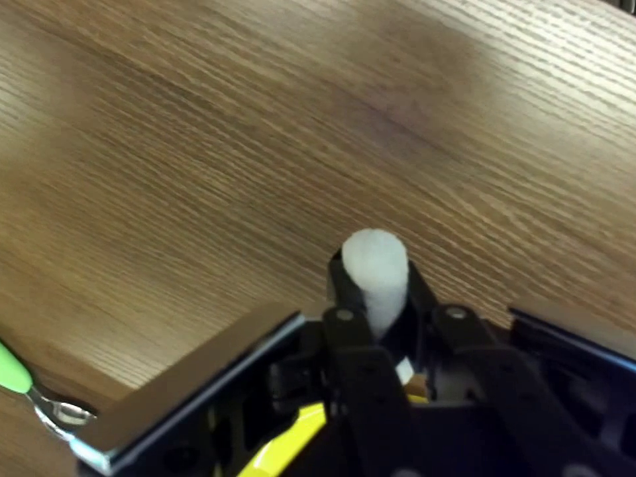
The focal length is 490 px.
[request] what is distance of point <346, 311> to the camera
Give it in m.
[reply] about 0.133 m
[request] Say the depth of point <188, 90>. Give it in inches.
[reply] about 8.7 in
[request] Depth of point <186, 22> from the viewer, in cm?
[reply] about 21.3 cm
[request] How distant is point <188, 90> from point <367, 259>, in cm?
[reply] about 12.7 cm
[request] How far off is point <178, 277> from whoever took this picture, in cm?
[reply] about 24.8 cm
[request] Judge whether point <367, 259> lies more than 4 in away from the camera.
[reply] yep
